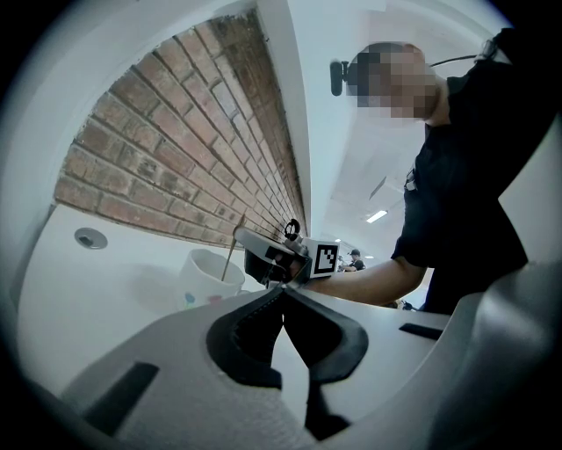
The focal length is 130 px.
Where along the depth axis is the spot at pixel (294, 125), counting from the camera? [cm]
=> 56.5 cm
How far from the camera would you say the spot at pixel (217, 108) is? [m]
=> 0.299 m
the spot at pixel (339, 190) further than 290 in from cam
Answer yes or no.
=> no
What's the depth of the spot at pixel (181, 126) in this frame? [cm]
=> 24.6 cm
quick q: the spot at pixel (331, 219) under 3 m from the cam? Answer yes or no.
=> no
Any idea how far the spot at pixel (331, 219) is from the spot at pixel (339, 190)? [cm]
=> 174.5 cm
